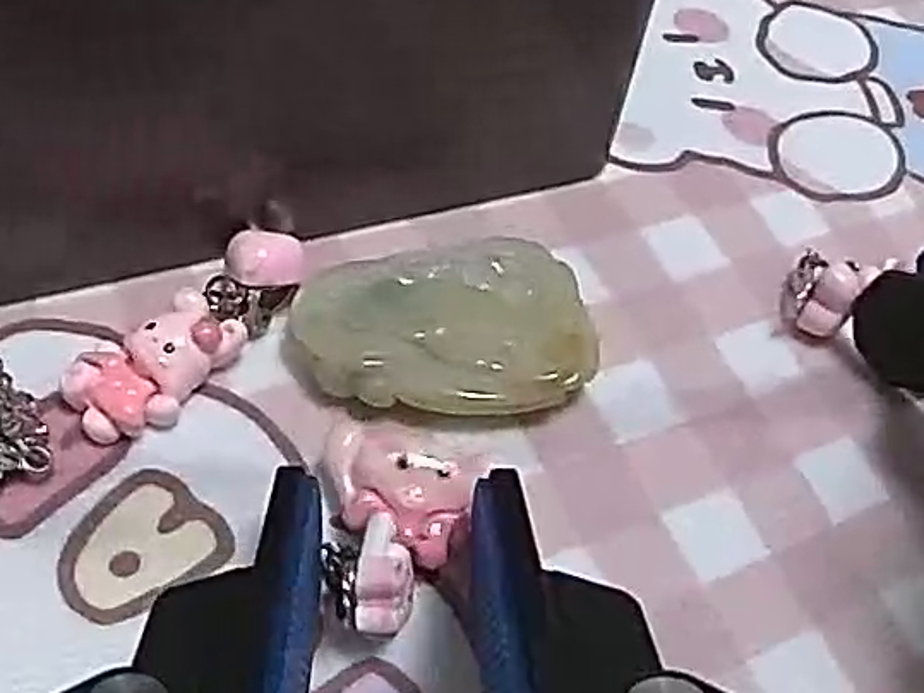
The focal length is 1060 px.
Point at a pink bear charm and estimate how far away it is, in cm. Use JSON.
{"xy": [131, 390], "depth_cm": 13.7}
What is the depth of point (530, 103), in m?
0.163
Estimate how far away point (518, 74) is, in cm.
15.8
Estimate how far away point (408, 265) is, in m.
0.156
